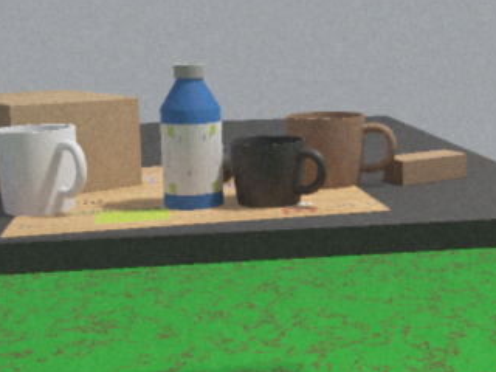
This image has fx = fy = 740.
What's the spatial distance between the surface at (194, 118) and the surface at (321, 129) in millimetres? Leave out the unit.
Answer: 148
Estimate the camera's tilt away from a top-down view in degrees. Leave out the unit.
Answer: 79
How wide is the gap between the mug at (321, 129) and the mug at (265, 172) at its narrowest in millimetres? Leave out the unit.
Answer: 31
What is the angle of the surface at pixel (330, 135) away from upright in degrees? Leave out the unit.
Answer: 2
